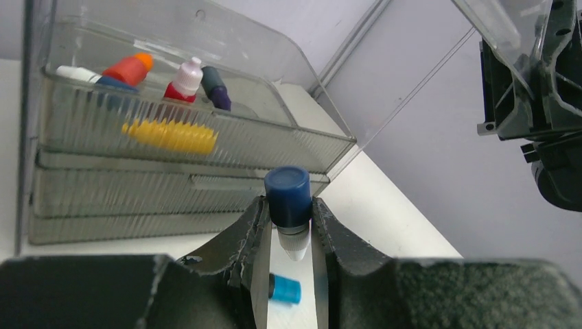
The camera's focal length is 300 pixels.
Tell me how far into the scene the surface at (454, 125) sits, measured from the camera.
0.664 m.
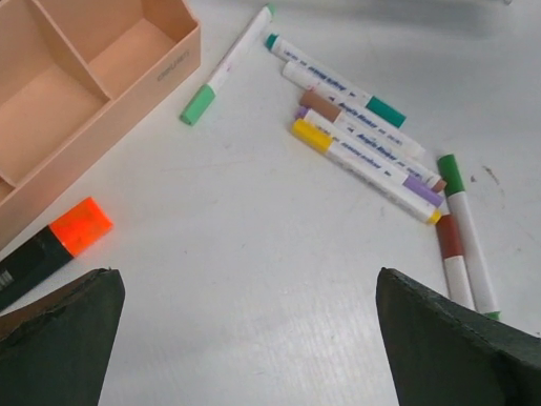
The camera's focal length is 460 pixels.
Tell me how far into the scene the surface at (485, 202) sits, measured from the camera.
0.343 m.
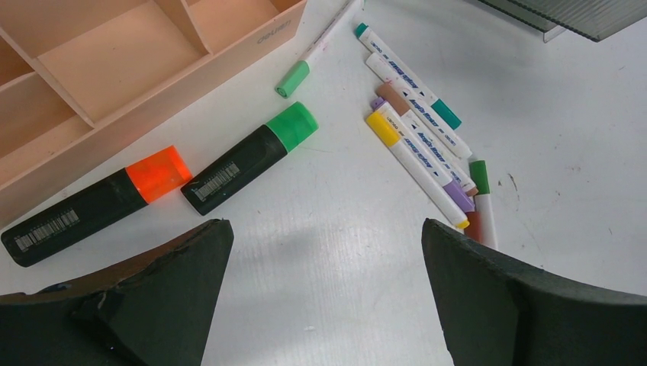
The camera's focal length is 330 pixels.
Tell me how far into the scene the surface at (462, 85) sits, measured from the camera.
0.312 m.
